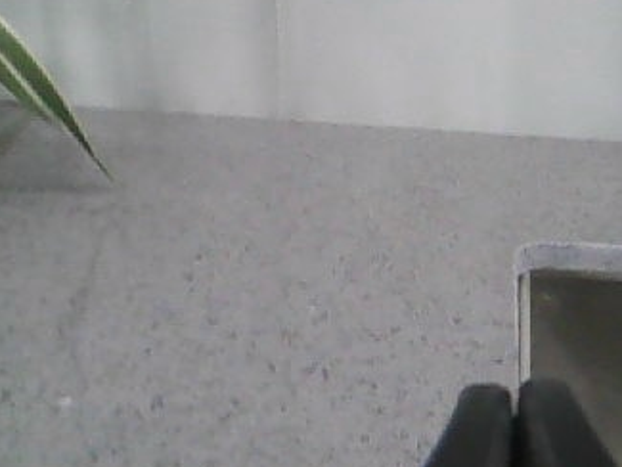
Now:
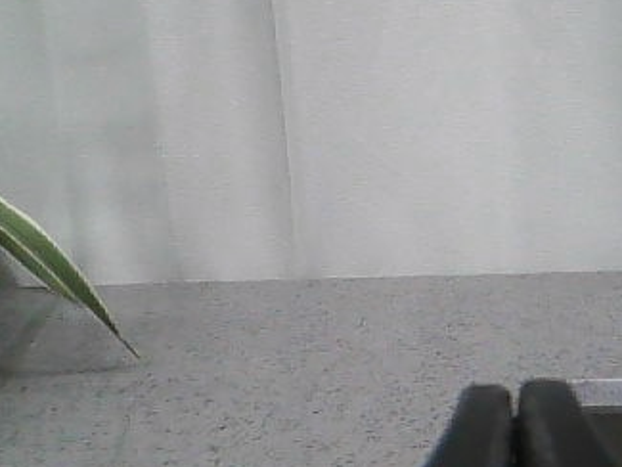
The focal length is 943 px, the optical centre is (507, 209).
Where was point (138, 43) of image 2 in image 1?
out of view
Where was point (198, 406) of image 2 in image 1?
[173, 234]
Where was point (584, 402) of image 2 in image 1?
[565, 265]
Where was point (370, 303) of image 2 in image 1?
[353, 149]
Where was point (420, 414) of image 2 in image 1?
[399, 262]
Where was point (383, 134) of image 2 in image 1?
out of view
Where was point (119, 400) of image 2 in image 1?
[92, 221]
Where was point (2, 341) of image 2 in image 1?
out of view
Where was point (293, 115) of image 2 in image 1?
out of view
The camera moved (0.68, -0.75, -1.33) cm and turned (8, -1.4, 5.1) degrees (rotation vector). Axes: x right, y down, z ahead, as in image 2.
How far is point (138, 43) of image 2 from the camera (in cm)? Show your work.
In image 1: out of view, so can't triangulate
Depth by eye ≈ 61.6 cm
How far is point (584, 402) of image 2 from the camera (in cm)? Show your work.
In image 1: (565, 265)
Lens distortion: small
Corrected for the turn = (565, 265) rotated by (-8, 1.4, -5.1) degrees = (600, 393)
Parallax in x = 600 - 584 = 16 px
Pixels from centre = 600 - 507 = 93 px
Depth = (focal length * move right - pixels from centre * move ahead) / parallax = (943 * 0.68 - 93 * (-1.33)) / 16 = (641.24 - (-123.69)) / 16 = 764.93 / 16 = 47.8 cm
